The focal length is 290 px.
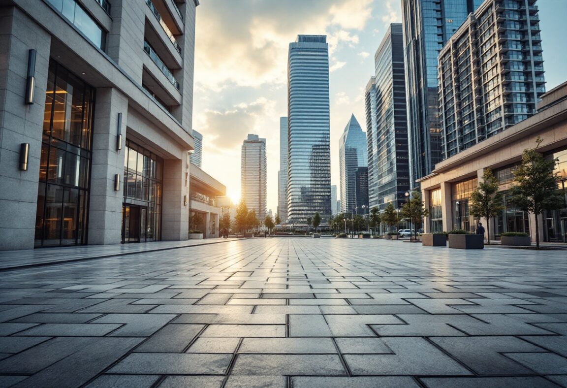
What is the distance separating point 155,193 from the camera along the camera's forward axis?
30.1m

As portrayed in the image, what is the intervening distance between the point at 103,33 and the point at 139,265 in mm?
18823

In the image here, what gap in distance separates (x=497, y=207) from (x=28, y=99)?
3298 centimetres

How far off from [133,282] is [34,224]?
468 inches

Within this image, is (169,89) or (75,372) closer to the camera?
(75,372)

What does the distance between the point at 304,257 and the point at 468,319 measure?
9415 mm

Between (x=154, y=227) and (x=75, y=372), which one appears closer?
(x=75, y=372)

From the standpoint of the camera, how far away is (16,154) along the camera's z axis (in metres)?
12.9

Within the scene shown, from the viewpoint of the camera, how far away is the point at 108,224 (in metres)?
18.9

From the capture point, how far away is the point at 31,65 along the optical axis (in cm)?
1337

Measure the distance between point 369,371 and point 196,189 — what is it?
1980 inches

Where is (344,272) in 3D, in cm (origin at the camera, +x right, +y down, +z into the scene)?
(163, 209, 772)

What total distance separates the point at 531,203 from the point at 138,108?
1150 inches

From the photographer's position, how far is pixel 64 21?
14961 mm

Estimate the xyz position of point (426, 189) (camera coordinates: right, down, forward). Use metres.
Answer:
(25.99, -0.85, 52.53)

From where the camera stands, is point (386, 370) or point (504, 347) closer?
point (386, 370)

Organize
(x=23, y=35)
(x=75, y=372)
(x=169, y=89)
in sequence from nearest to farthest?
1. (x=75, y=372)
2. (x=23, y=35)
3. (x=169, y=89)

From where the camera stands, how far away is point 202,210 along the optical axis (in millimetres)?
47781

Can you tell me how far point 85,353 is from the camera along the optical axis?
243 cm

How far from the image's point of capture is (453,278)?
6648 mm

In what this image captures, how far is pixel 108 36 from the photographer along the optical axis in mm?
20156

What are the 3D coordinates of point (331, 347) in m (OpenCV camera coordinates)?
(0.43, 1.37, 2.60)

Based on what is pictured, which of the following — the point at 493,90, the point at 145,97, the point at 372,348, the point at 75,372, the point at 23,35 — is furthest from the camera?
the point at 493,90
